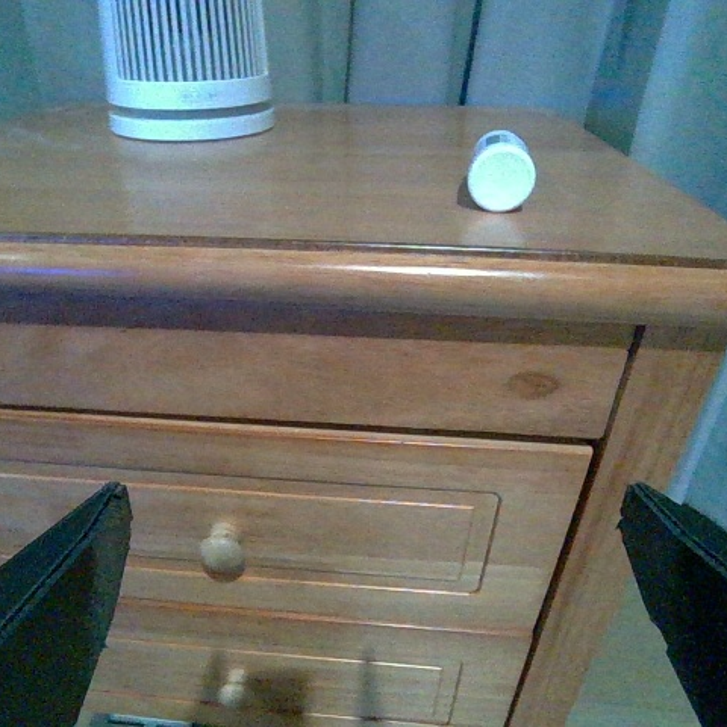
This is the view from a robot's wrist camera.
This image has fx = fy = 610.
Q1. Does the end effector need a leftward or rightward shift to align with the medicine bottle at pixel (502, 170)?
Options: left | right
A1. right

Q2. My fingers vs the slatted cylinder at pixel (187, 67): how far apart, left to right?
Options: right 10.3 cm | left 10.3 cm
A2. left 10.3 cm

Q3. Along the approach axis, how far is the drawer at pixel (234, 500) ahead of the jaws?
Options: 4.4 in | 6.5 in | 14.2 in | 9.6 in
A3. 6.5 in

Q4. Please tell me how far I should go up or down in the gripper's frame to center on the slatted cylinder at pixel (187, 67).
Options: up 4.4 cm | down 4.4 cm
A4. up 4.4 cm

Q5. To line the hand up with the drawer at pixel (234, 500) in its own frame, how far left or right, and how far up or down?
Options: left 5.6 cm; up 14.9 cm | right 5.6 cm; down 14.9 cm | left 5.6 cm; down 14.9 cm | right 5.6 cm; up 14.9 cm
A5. left 5.6 cm; down 14.9 cm

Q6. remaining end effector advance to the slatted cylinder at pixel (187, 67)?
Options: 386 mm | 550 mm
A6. 386 mm

